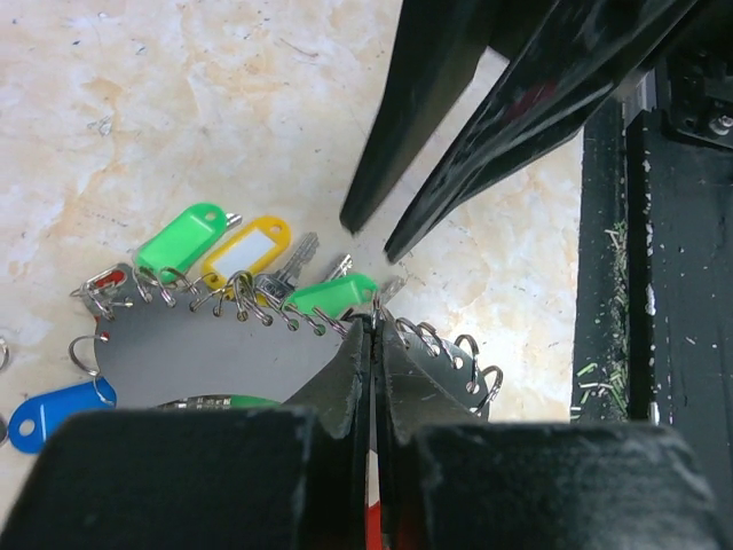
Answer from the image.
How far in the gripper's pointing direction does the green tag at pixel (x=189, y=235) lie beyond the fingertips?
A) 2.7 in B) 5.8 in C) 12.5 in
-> A
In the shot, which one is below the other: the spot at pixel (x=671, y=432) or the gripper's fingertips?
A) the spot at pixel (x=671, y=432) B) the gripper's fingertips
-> A
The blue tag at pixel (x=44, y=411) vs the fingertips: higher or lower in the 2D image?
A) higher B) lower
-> B
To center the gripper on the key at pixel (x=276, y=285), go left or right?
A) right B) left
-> B
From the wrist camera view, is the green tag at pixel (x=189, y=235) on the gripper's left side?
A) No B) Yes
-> B
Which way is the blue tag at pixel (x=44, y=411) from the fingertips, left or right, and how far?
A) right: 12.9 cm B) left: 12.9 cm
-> B
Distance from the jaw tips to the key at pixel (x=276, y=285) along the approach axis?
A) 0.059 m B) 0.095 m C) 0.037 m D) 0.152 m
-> C
